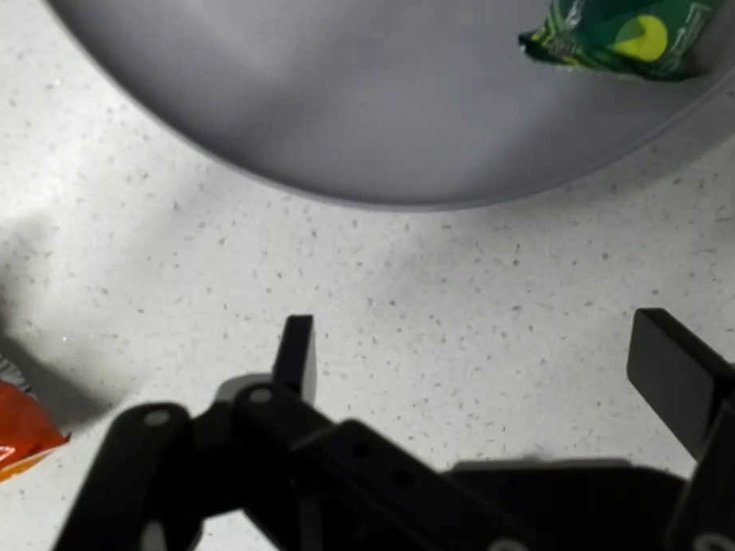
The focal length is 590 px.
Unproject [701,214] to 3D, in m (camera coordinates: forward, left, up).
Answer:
(0.215, -0.122, 0.023)

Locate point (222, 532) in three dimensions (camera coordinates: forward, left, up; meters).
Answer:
(0.303, 0.075, -0.133)

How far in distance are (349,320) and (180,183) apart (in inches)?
3.42

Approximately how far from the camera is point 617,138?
0.19m

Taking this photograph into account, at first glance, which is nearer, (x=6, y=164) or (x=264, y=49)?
(x=264, y=49)

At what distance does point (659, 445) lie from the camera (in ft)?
0.85

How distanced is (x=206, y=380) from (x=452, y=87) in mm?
164

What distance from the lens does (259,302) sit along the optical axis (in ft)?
0.80

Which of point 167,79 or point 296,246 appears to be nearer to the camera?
point 167,79

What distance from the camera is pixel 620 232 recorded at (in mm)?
221

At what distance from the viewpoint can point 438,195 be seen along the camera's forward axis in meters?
0.21

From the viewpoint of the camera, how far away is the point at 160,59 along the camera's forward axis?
0.647 ft

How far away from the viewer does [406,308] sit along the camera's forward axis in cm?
24.1

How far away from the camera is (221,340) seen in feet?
0.83

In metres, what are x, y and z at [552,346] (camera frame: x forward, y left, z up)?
(0.243, -0.076, -0.029)

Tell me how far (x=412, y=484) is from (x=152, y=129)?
0.18m

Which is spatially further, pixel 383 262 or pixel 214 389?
pixel 214 389

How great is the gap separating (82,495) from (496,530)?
0.06 metres

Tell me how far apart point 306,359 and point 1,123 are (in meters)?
0.17

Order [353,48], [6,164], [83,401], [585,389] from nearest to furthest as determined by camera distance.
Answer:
[353,48] < [6,164] < [585,389] < [83,401]

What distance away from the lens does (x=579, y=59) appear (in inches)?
6.90

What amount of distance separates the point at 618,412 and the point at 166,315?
0.653 feet

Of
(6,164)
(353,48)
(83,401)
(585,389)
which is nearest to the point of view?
(353,48)
